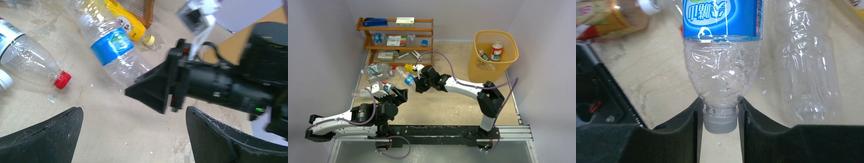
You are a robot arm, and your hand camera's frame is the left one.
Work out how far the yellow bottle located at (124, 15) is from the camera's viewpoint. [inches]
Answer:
About 16.8 in
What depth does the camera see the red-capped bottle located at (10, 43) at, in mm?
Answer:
About 266 mm
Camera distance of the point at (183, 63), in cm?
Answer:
About 22.6 cm
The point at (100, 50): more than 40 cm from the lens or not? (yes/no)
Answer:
No
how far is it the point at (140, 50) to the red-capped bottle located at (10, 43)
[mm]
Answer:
About 312 mm
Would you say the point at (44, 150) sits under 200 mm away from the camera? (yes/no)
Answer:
Yes
